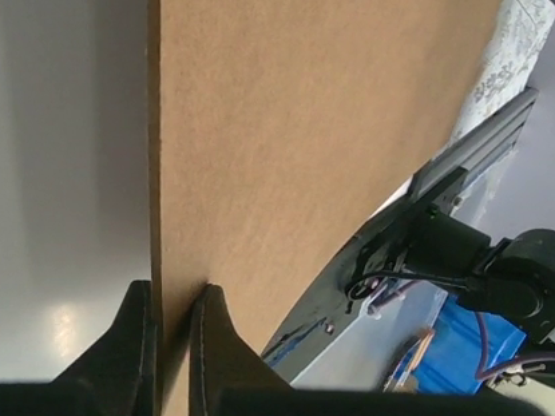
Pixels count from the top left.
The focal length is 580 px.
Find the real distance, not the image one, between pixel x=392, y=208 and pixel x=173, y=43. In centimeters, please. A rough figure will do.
42
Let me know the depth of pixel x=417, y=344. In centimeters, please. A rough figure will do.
91
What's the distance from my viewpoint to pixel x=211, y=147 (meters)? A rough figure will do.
0.12
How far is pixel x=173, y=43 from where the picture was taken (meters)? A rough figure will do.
0.10
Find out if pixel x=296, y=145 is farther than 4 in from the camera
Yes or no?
yes
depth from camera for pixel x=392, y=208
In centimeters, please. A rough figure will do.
50
